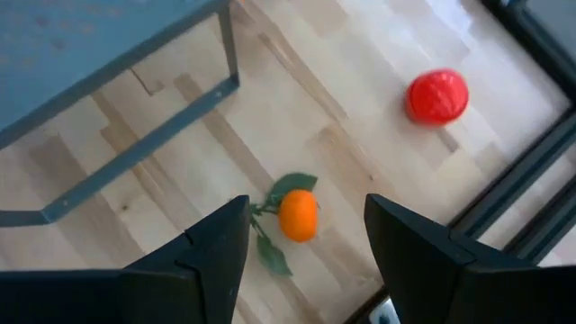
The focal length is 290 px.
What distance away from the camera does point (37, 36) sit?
14.8cm

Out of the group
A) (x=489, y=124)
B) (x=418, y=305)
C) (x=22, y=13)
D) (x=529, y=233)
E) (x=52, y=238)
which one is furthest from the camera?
(x=489, y=124)

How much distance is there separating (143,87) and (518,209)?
391mm

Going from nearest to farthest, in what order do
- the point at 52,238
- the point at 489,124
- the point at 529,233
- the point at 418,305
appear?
the point at 418,305 < the point at 52,238 < the point at 529,233 < the point at 489,124

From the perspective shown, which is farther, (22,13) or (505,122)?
(505,122)

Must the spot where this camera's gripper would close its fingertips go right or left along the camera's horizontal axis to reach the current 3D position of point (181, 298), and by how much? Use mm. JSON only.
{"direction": "left", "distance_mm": 29}

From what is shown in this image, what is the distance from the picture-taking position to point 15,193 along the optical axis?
0.260 meters

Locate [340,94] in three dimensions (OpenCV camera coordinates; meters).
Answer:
(0.056, -0.068, 0.302)

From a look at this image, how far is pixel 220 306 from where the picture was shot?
0.244ft

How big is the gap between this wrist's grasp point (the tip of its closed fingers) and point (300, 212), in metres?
0.136

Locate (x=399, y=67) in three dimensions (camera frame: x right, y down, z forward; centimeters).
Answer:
(12.1, -9.9, 31.3)

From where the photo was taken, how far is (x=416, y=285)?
0.074m

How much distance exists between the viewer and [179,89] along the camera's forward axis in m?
0.289

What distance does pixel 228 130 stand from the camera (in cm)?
28.7

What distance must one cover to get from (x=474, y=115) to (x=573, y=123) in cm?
10.3

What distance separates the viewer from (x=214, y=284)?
0.069 metres

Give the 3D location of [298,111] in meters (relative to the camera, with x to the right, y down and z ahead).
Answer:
(0.012, -0.049, 0.296)

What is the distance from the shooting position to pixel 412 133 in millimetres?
301

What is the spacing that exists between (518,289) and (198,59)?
30.6 cm

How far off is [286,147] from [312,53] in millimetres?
104

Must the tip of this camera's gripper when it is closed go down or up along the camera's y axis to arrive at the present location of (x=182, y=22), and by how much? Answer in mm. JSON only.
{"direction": "up", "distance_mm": 93}

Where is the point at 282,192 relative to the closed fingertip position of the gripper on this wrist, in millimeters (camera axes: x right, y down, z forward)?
(-14, 12, 171)

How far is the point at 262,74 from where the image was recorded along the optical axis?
0.983ft

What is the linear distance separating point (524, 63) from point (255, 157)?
0.320 meters

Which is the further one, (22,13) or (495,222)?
(495,222)

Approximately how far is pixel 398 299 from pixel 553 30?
1.282 feet

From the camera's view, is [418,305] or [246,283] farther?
[246,283]
